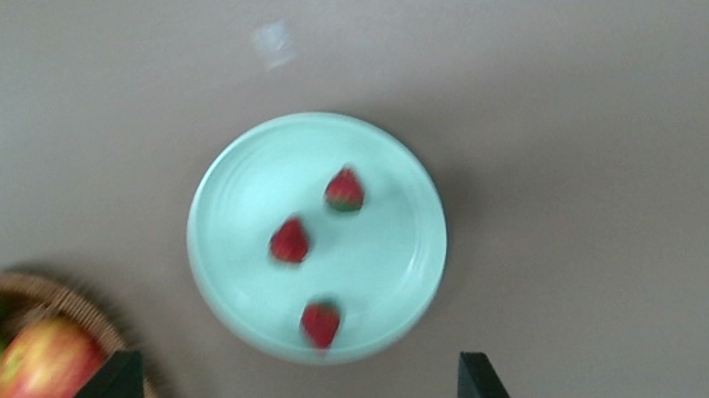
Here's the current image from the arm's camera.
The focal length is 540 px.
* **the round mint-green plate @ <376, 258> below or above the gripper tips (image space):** above
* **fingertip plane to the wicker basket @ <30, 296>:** 27.0 cm
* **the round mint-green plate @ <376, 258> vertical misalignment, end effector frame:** down: 3.8 cm
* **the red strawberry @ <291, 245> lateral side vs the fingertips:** left
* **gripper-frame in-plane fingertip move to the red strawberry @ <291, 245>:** left: 2.4 cm, down: 2.3 cm
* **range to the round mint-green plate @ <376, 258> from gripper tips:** 26.6 cm
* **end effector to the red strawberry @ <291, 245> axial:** 24.0 cm
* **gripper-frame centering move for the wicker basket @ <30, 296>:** left: 24.4 cm, down: 7.4 cm
